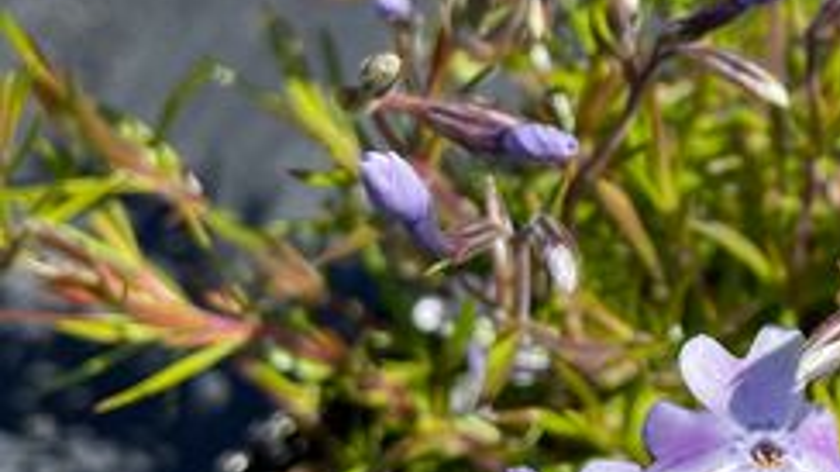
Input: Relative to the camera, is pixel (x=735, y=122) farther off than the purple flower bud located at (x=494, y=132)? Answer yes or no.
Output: yes
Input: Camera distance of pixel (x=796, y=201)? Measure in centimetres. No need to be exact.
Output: 32 centimeters
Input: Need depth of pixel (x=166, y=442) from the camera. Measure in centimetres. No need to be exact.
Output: 40 centimeters
